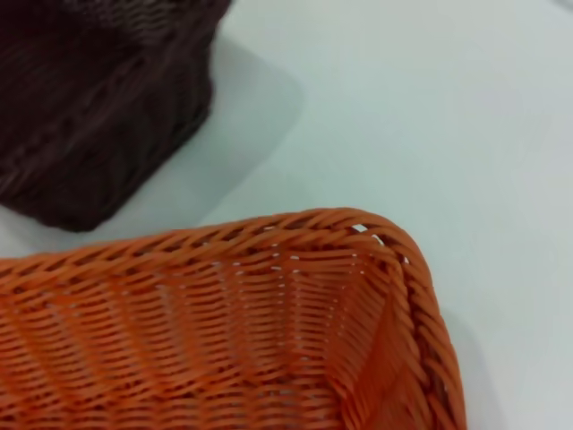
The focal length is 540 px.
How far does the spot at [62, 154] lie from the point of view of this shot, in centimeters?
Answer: 25.5 cm or so.
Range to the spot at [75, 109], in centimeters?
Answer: Its depth is about 26.2 cm.
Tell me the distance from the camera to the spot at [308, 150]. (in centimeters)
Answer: About 36.8 cm.
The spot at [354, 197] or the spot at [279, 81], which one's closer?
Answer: The spot at [354, 197], I think.
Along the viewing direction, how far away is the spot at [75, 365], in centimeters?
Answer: It's 26.1 cm away.
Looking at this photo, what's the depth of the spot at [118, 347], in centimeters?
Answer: Looks like 25.8 cm.
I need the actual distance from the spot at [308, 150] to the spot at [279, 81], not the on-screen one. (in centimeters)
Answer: 7.0 cm or so.
